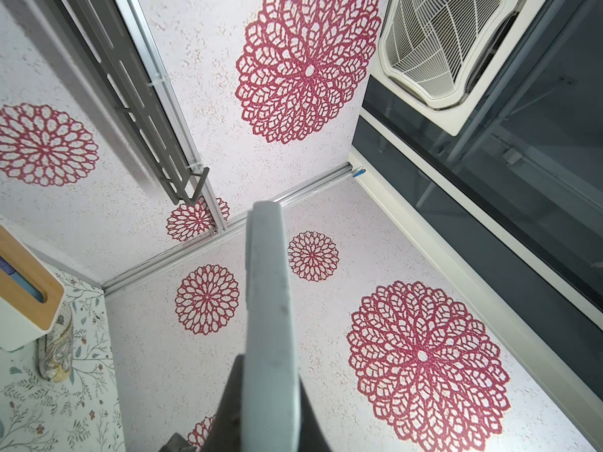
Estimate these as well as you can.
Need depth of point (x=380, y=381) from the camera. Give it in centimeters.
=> about 69.5cm
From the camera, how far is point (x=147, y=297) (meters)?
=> about 0.763m
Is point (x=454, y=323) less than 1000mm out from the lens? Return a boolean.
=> true
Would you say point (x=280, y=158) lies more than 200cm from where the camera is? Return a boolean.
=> false
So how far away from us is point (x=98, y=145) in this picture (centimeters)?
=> about 45.8cm
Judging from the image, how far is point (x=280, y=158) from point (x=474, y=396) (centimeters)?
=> about 76.8cm
